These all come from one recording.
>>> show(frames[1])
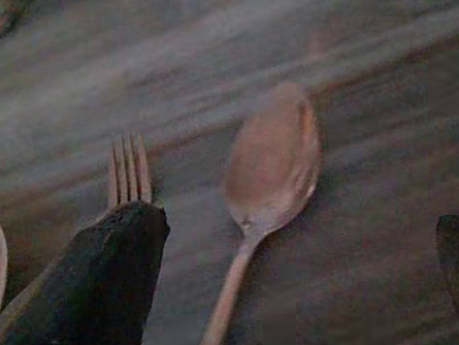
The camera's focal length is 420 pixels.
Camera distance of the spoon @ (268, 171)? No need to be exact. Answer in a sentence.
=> The spoon @ (268, 171) sits about 17 centimeters away.
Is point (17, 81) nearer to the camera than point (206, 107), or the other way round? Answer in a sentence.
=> I'd say point (206, 107).
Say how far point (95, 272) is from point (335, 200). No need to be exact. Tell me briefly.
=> Close to 10 centimeters.
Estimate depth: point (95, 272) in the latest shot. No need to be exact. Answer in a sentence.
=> I'd say 7 centimeters.
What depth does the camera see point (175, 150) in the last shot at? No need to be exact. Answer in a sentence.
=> Point (175, 150) in the last shot sits about 20 centimeters away.
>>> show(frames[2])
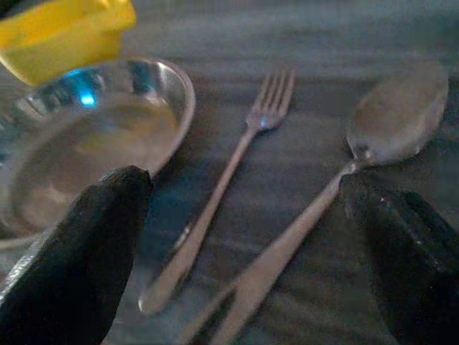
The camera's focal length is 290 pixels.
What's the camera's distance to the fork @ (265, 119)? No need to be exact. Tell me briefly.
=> 18 centimeters or so.
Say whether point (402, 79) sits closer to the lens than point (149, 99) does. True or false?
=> True.
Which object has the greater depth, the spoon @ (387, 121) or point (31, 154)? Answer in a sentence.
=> Point (31, 154) is further away.
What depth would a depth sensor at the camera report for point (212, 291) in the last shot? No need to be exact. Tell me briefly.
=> Estimated at 12 centimeters.
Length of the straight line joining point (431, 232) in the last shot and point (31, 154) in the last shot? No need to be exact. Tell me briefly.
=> Around 24 centimeters, point to point.
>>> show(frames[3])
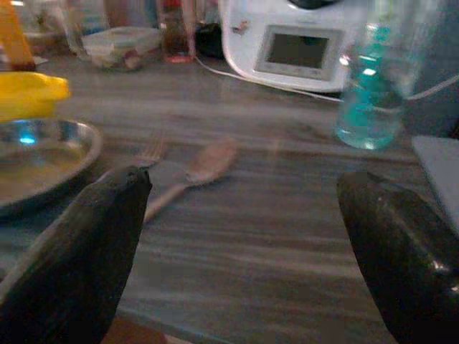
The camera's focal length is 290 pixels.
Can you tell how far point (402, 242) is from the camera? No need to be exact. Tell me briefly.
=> Roughly 6 centimeters from the viewpoint.
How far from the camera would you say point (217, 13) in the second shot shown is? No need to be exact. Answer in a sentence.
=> That's 30 centimeters.
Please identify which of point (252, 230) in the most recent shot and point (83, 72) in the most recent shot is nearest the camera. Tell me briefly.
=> Going with point (252, 230) in the most recent shot.
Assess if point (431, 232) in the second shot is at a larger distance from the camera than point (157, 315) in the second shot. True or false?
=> False.
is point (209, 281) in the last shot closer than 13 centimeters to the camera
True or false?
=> False.
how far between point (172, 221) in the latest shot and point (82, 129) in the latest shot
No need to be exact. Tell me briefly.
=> Looks like 16 centimeters.
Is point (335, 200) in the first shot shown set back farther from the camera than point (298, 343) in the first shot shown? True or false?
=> True.
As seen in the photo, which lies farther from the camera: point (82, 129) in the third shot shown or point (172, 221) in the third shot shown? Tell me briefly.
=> point (82, 129) in the third shot shown
